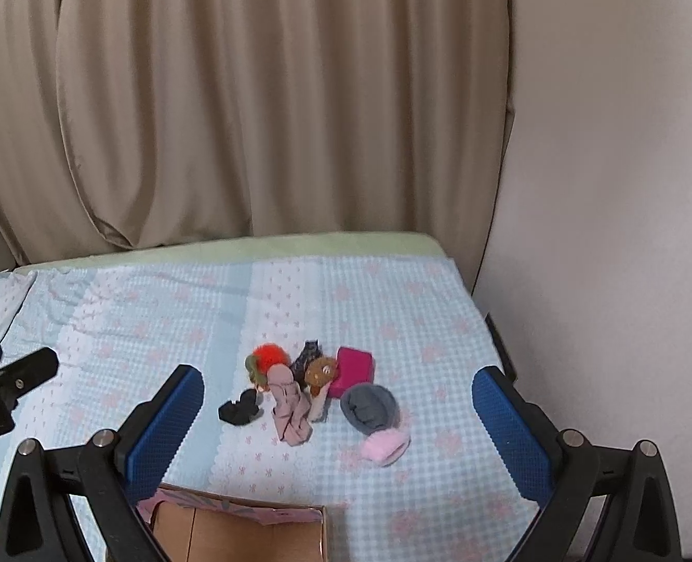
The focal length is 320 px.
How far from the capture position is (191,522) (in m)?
0.337

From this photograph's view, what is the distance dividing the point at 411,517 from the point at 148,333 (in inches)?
26.08

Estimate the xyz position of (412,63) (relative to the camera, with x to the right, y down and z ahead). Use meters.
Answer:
(0.188, -0.592, 0.710)

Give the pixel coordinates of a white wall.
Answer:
(621, 184)

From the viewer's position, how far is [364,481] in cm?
41.1

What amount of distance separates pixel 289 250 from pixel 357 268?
0.207 meters

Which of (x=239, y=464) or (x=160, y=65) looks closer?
(x=239, y=464)

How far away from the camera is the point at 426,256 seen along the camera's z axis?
2.728 feet

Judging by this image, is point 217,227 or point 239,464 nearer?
point 239,464

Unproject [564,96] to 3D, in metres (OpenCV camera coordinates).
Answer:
(0.456, -0.376, 0.457)

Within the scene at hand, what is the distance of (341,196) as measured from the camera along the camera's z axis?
925mm

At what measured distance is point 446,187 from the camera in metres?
0.875

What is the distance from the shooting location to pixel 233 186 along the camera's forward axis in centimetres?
89.1

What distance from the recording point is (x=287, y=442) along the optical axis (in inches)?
18.39

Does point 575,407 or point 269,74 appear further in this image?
point 269,74

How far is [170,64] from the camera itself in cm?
60.0

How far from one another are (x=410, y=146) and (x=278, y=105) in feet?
1.298

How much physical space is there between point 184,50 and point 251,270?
2.082ft
